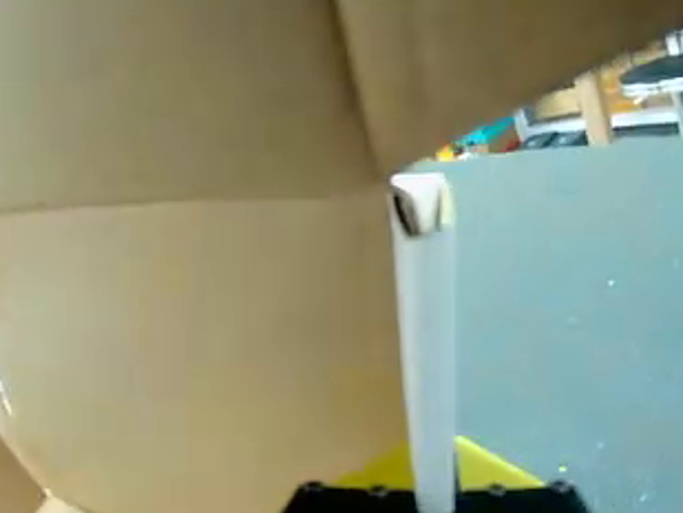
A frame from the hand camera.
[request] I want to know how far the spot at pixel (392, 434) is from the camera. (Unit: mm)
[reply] It's roughly 109 millimeters from the lens.
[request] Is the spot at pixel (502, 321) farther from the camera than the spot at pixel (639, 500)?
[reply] Yes.
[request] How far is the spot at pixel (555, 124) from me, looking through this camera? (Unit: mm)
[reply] 2675 millimeters or so.
